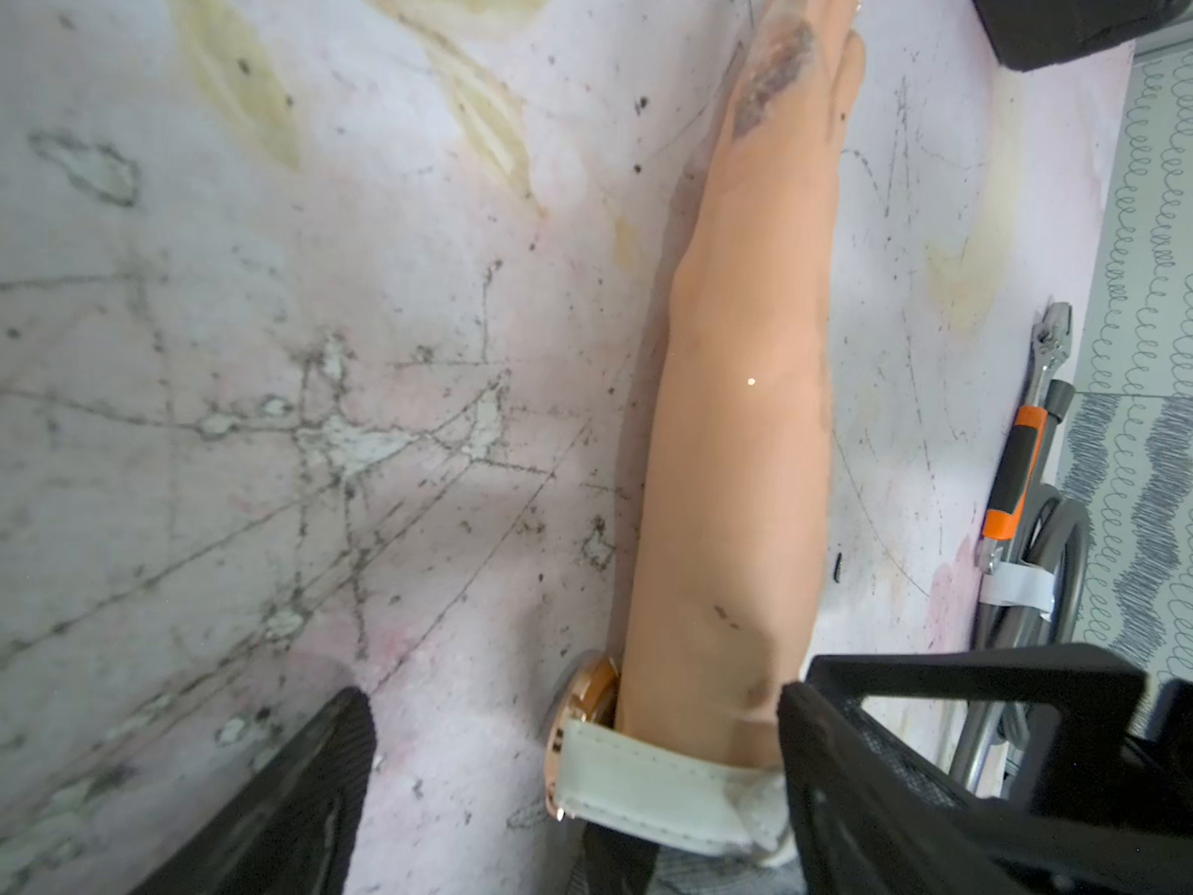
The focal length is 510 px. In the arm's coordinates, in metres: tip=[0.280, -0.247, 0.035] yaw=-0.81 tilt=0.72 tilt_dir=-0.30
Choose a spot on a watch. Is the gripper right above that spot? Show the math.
Watch: pixel (585, 739)
Going straight down, the gripper lands at: (506, 654)
Offset right in the image ≈ 0.012 m
Offset up in the image ≈ -0.017 m
Image right, in the arm's axes = (cos(yaw), sin(yaw)) = (cos(-0.81), sin(-0.81)) = (0.689, -0.724)
Image up, in the arm's axes = (-sin(yaw), cos(yaw)) = (0.724, 0.689)
Move = offset right × image right + offset up × image up = 0.012 × (0.689, -0.724) + (-0.017) × (0.724, 0.689) = (-0.004, -0.020) m
New position = tip + move = (0.280, -0.247) + (-0.004, -0.020) = (0.276, -0.267) m
Distance to move = √((-0.004)² + (-0.020)²) = 0.02040 m
Lined up (within 0.02 m)? 0.02040 ≥ 0.02, so no
